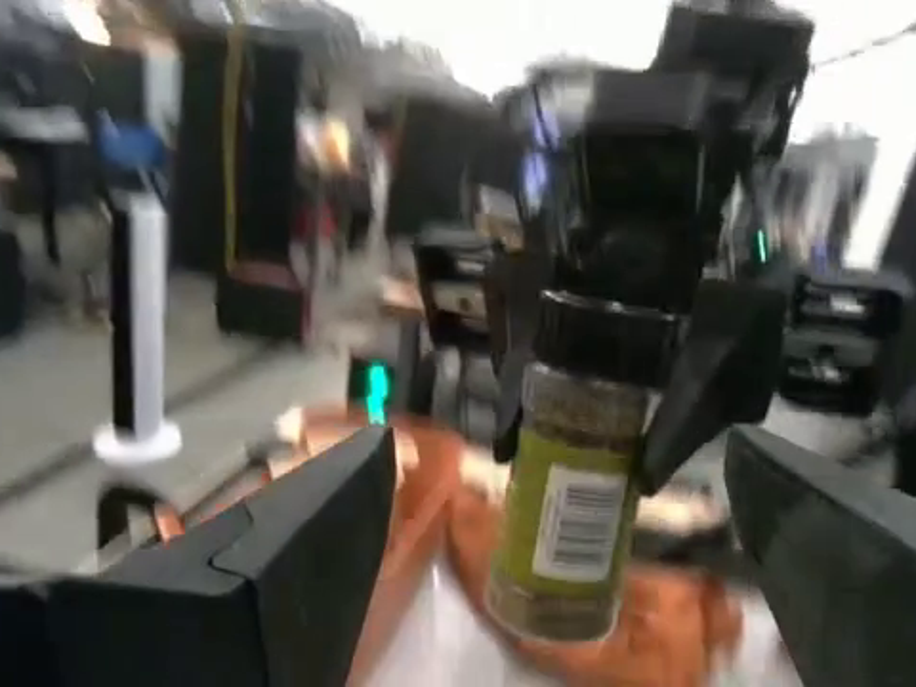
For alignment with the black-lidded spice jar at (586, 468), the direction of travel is right.
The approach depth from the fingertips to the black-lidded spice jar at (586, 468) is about 6.1 centimeters.
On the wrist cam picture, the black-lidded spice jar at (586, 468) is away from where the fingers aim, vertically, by 3.8 centimeters down.
